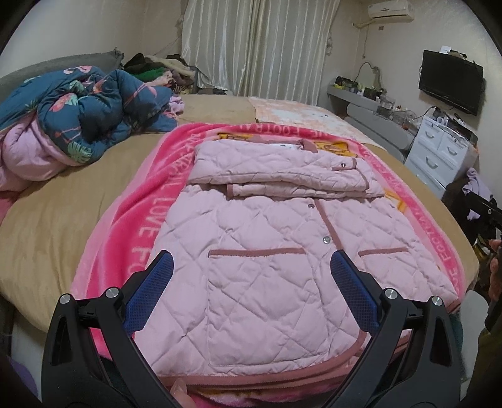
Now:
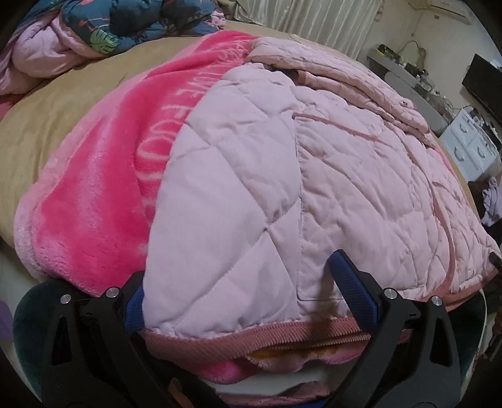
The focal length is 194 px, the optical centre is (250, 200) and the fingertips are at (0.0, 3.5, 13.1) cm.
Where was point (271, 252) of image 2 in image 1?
[186, 345]
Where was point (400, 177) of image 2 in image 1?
[291, 283]
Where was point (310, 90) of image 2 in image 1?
[236, 205]
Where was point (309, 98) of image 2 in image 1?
[228, 224]
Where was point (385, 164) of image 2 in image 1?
[275, 277]
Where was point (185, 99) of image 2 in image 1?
[145, 239]
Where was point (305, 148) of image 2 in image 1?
[211, 283]
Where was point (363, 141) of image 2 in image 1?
[260, 261]
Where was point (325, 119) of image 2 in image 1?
[232, 250]
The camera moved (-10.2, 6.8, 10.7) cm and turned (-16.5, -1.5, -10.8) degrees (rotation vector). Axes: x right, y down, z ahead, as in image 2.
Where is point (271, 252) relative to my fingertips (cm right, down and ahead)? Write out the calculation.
Match in image 1: (186, 345)
Lens distortion: too large to triangulate
Estimated depth ~ 9.8 cm
Right of the camera = (x - centre x) * depth / focal length = (271 - 250) * 9.8 / 194 = 1.1 cm
Down from the camera = (y - centre y) * depth / focal length = (252 - 200) * 9.8 / 194 = 2.6 cm
Offset = (right, down, depth) - fingertips = (1.1, 2.6, 9.8) - (0.0, 3.5, 13.1) = (1.1, -0.9, -3.3) cm
Between the fingers? maybe
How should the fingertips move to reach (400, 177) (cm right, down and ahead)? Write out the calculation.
Match in image 1: (291, 283)
Lens distortion: too large to triangulate
Estimated depth ~ 14.8 cm
Right of the camera ~ 14.7 cm
Down from the camera ~ -2.2 cm
Offset = (right, down, depth) - fingertips = (14.7, -2.2, 14.8) - (0.0, 3.5, 13.1) = (14.7, -5.7, 1.7) cm
Between the fingers? no
